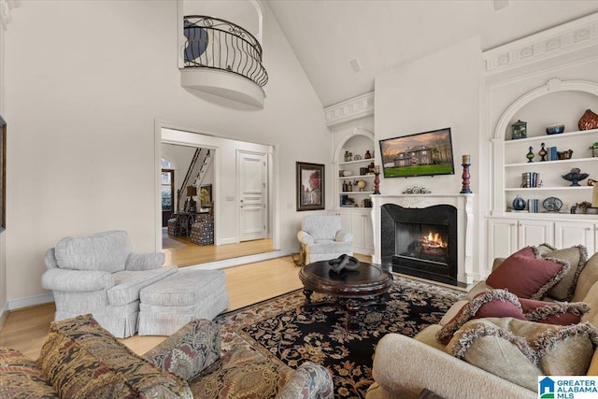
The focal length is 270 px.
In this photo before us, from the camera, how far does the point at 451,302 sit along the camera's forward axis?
130 inches

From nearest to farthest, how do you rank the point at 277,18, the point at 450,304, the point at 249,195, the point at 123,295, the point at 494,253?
the point at 123,295
the point at 450,304
the point at 494,253
the point at 277,18
the point at 249,195

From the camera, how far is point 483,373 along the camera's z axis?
96cm

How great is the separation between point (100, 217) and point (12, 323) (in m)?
1.42

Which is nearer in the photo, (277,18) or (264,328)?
(264,328)

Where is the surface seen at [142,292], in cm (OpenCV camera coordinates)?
(-147, 88, 252)

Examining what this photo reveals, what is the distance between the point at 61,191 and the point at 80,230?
1.83 ft

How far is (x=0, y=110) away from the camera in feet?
9.73

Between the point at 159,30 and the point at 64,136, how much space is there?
2148mm

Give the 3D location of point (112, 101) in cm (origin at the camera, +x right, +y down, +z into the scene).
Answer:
(-264, -139, 379)

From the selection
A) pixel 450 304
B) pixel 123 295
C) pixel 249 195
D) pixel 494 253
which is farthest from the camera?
pixel 249 195

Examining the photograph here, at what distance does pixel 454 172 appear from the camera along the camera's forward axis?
443 centimetres

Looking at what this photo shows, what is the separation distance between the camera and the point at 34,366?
80 centimetres

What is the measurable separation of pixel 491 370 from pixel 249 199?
7024 millimetres

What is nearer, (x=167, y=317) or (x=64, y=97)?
(x=167, y=317)

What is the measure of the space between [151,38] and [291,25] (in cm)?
289

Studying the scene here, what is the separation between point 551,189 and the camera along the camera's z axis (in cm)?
378

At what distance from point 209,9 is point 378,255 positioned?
6136 millimetres

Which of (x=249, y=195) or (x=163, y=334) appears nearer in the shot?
(x=163, y=334)

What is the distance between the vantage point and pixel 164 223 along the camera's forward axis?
11094 millimetres

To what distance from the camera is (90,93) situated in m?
3.63

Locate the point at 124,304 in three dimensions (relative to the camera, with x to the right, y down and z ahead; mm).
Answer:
(-1604, 963, 2467)

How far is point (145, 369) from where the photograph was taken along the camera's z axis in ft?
2.31
